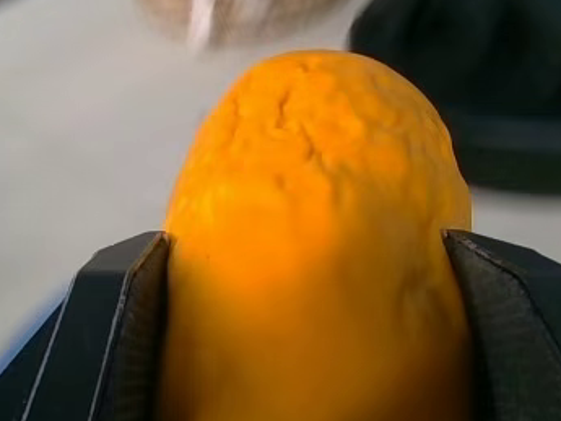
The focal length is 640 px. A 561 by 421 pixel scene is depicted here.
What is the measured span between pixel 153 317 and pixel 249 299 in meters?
0.013

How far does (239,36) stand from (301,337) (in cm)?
43.7

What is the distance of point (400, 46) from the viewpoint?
1.253 feet

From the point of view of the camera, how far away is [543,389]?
6.9cm

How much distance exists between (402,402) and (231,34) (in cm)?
43.8

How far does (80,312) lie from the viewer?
2.69 inches

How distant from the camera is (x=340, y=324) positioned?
76mm

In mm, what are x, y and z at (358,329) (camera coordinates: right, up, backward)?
(9, -14, -77)

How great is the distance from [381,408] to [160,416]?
0.027 metres

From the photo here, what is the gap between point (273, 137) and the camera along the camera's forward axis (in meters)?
0.095

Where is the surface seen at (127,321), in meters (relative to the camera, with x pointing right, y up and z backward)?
(-0.017, -0.012, -0.069)

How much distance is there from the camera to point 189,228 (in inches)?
3.53

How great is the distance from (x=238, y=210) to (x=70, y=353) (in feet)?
0.101

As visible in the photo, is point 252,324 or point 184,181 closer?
point 252,324

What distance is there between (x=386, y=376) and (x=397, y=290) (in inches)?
0.44

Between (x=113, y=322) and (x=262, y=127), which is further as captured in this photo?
(x=262, y=127)

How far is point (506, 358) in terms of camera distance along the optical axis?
78 millimetres

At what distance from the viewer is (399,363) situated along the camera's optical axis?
78 millimetres

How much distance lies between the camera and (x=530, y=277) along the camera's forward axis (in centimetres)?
7.7

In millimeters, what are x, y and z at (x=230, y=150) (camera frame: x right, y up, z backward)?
(-8, 9, -95)
